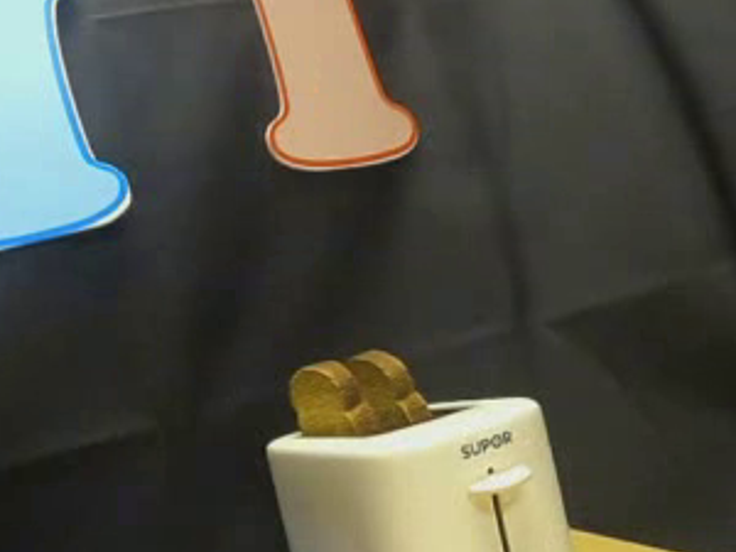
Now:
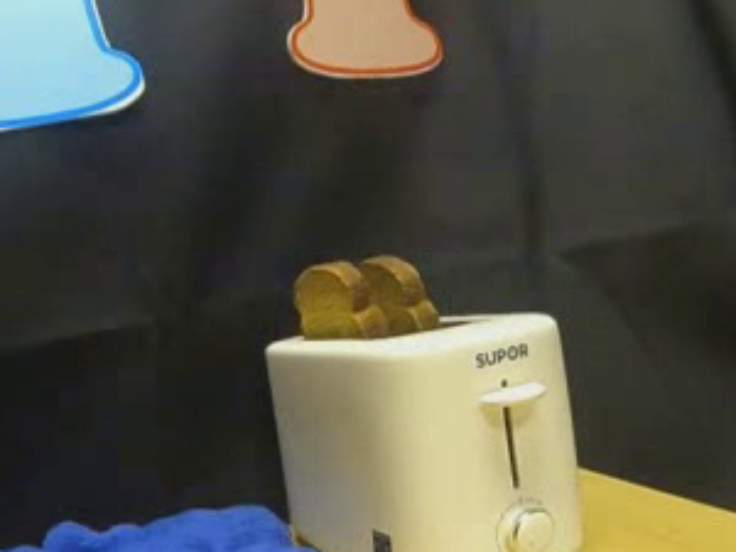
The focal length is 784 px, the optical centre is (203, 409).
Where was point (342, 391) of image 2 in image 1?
[339, 487]
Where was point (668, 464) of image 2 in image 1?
[668, 519]
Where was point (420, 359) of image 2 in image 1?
[410, 454]
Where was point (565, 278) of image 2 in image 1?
[555, 347]
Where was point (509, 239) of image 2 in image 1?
[497, 314]
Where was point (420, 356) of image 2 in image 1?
[409, 452]
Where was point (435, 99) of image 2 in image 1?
[414, 179]
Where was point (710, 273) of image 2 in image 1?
[695, 328]
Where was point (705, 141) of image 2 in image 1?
[678, 197]
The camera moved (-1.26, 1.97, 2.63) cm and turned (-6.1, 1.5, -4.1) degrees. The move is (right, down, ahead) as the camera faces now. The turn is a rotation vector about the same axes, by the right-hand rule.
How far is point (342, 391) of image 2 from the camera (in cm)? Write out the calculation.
In image 1: (339, 487)
Lens distortion: too large to triangulate
Estimated depth ≈ 45.5 cm
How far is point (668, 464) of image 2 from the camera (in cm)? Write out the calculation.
In image 1: (668, 519)
Lens distortion: too large to triangulate
Estimated depth ≈ 63.1 cm
